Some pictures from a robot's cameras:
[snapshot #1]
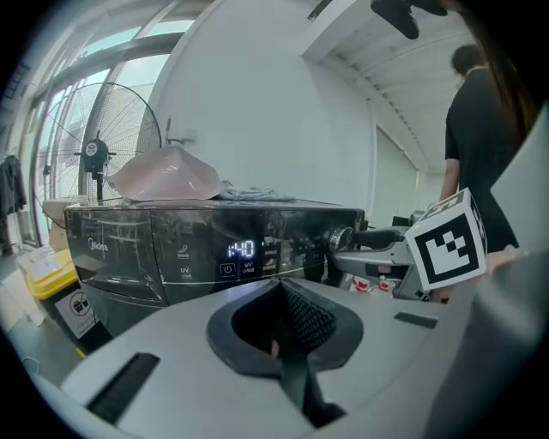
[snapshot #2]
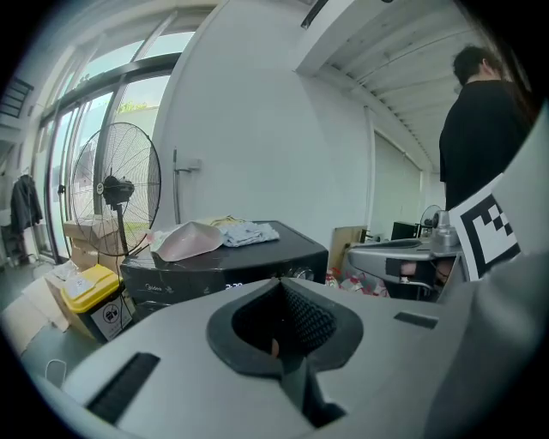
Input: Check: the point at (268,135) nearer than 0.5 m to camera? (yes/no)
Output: No.
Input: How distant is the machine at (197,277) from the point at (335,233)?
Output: 1.428 m or so.
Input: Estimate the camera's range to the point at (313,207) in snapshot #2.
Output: 1.236 m.
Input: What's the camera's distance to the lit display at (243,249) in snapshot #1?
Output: It's roughly 0.152 m from the lens.
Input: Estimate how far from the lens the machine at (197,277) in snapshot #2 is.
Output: Approximately 0.243 m.
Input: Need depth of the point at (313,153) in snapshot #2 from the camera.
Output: Maybe 1.136 m.
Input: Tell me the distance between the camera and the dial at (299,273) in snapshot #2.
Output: Around 0.321 m.
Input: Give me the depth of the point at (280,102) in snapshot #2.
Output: Maybe 0.926 m.
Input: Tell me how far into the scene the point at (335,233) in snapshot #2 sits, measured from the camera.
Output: The depth is 1.393 m.
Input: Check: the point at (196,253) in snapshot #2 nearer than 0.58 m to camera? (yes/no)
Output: Yes.
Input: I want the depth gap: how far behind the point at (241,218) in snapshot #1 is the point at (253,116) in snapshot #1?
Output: The gap is 0.633 m.
